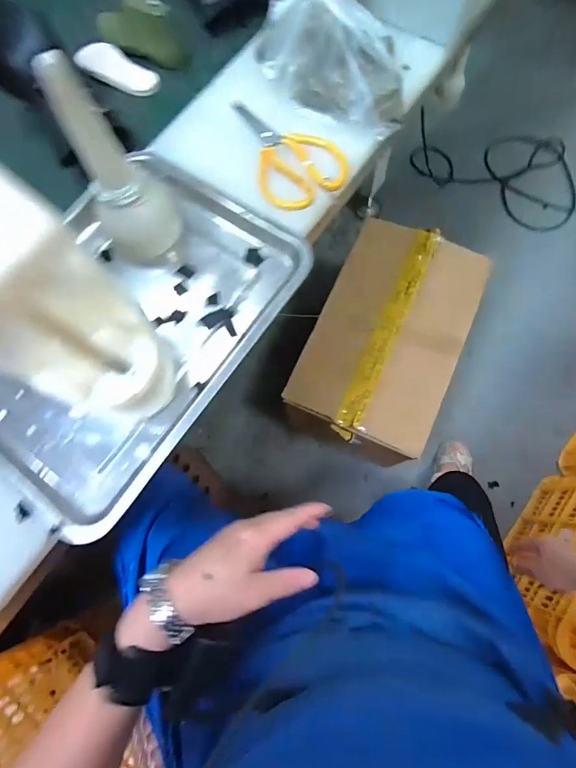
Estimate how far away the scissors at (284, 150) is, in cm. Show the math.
Edge pixels: (232, 107), (346, 157)
Actual size across the line of sight: about 15.7 cm
Apparent size = sqrt((346 - 232)^2 + (157 - 107)^2) = 124 px
Focal length: about 400 px
Depth = focal length * actual size / apparent size = 400 * 15.7 / 124 = 50.6 cm
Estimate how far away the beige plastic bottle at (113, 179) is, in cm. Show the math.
Edge pixels: (55, 49), (160, 261)
Actual size across the line of sight: about 23.8 cm
Apparent size = sqrt((160 - 55)^2 + (261 - 49)^2) = 237 px
Depth = focal length * actual size / apparent size = 400 * 23.8 / 237 = 40.2 cm
